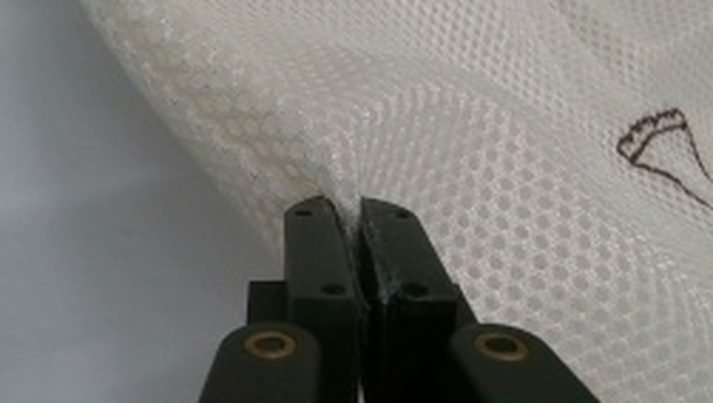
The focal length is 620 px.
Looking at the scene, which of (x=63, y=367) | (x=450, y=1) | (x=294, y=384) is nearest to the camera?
(x=294, y=384)

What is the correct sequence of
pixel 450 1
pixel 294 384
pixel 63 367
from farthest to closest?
pixel 450 1 > pixel 63 367 > pixel 294 384

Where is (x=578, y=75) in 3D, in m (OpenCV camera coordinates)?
(0.088, -0.050, 0.263)

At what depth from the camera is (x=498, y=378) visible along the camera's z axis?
70 millimetres

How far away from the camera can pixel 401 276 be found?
0.09m

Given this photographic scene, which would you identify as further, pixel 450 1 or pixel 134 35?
pixel 450 1

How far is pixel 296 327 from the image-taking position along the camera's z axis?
0.08 metres

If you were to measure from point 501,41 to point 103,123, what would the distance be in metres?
0.15

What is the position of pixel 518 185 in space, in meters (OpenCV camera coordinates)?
(0.043, -0.004, 0.172)

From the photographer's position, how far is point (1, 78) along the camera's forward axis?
0.517ft

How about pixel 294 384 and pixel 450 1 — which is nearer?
pixel 294 384

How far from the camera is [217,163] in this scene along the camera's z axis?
146 mm

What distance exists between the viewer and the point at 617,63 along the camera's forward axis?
27.9 centimetres

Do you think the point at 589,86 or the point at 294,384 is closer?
the point at 294,384

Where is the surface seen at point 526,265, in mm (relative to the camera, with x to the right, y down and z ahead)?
(44, 17, 166)

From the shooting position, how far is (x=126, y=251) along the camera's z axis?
0.16m

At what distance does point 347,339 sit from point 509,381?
0.072 ft

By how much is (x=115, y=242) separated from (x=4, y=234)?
27mm

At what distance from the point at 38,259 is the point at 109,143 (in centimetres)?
3.8

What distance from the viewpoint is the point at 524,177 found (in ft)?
0.57

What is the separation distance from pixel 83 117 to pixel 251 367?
0.399 feet

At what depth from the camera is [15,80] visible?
159 mm

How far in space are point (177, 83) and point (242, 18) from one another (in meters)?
0.04
